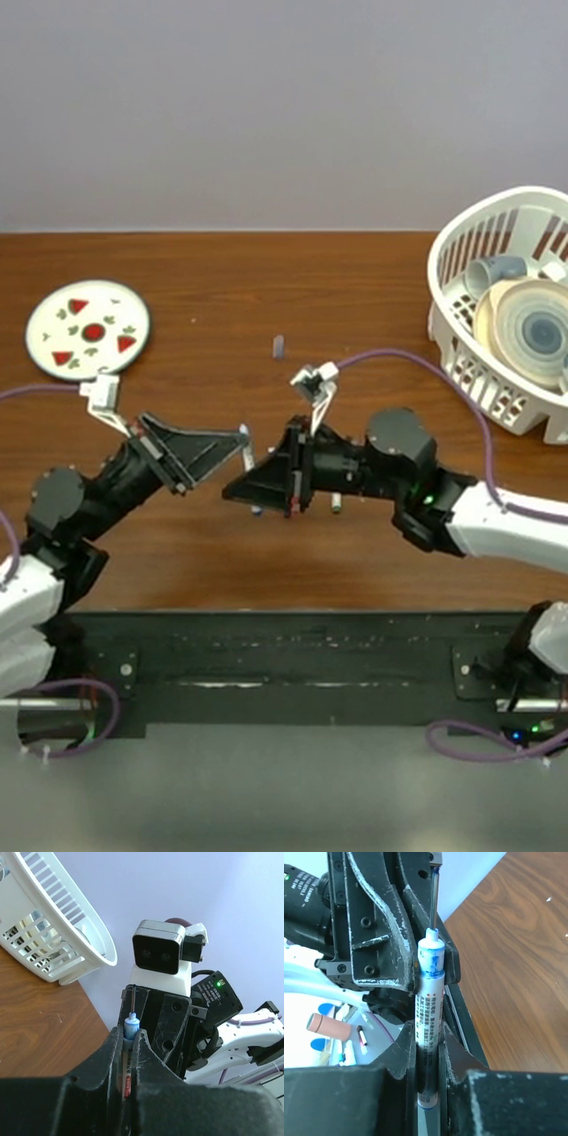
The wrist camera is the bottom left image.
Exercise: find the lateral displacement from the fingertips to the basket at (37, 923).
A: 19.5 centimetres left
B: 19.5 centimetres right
A
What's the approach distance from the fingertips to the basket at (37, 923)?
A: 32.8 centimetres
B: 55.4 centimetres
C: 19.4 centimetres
A
